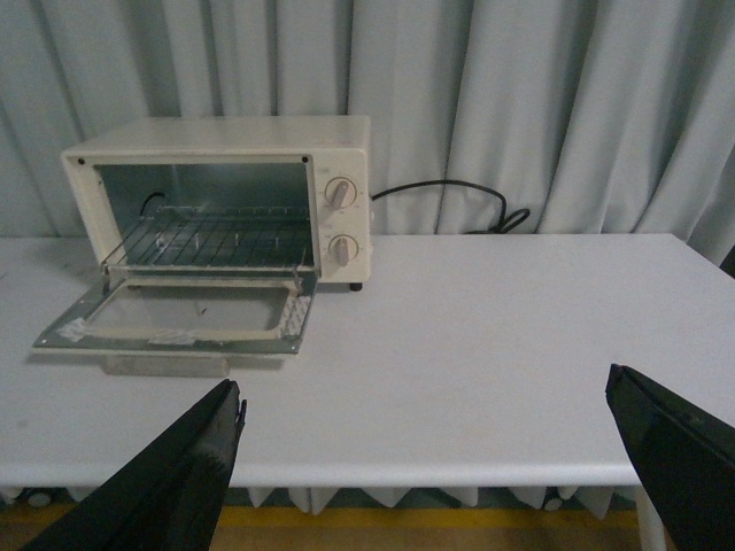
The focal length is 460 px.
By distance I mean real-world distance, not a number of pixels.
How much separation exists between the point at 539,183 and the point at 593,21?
22.3 cm

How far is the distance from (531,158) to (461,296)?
24.7 centimetres

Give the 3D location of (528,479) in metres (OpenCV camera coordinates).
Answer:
(0.133, 0.165, 0.377)

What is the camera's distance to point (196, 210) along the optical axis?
2.232 feet

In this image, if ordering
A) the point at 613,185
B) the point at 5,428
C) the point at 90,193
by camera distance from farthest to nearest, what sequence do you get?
the point at 613,185, the point at 90,193, the point at 5,428

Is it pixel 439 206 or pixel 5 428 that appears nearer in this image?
pixel 5 428

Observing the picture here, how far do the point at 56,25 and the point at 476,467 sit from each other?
2.367 feet

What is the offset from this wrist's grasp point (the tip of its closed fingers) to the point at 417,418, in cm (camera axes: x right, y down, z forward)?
(3.8, 10.7, 33.1)

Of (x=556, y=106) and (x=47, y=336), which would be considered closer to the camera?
(x=47, y=336)

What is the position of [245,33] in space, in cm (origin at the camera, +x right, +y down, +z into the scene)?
(-16.0, -32.1, 58.8)

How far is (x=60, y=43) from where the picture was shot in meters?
0.59

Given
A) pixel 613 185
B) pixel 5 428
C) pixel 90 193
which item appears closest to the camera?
pixel 5 428

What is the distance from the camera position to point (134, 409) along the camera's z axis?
1.422ft

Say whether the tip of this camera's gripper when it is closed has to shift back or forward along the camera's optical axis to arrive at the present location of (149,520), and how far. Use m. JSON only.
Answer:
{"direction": "back", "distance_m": 0.033}

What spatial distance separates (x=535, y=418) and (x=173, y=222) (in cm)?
55.7

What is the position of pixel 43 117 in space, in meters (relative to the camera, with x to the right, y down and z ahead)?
(-0.470, -0.236, 0.653)

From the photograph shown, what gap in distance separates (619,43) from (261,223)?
0.55m

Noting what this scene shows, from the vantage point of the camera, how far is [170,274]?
1.862 feet

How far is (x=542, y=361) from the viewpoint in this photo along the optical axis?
1.639ft

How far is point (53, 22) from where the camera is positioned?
0.58 metres

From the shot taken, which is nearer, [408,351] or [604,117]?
[408,351]

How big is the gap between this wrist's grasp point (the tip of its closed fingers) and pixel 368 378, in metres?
0.38

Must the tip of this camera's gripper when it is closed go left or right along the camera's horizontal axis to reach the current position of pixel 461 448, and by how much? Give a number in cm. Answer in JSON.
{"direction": "right", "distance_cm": 7.4}

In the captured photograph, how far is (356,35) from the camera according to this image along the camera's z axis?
0.59 meters

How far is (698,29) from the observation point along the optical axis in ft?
1.94

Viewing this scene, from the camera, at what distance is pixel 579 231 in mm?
758

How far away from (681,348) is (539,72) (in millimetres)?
395
